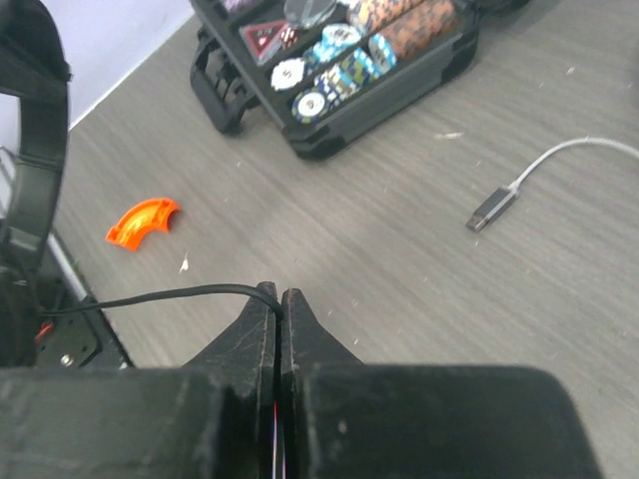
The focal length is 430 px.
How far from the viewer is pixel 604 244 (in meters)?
0.346

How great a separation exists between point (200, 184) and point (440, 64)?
0.278 metres

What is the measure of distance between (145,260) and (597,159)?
0.440 meters

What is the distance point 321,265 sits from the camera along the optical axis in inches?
15.86

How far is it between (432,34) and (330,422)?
0.437m

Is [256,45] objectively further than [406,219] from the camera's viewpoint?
Yes

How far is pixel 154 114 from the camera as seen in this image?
0.555 metres

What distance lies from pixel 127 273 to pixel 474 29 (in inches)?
16.73

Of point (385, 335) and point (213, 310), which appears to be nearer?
point (385, 335)

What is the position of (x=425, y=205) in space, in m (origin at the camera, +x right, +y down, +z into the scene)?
(0.095, -0.031, 0.399)

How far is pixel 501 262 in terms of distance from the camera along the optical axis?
36.1 centimetres

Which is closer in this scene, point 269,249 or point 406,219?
point 406,219

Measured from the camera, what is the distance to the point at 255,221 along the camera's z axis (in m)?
0.443

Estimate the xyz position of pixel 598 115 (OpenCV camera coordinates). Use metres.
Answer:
(0.241, -0.108, 0.390)

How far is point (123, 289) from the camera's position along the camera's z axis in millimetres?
454

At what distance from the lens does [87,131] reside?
58.2 centimetres

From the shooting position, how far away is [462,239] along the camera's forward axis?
378 mm
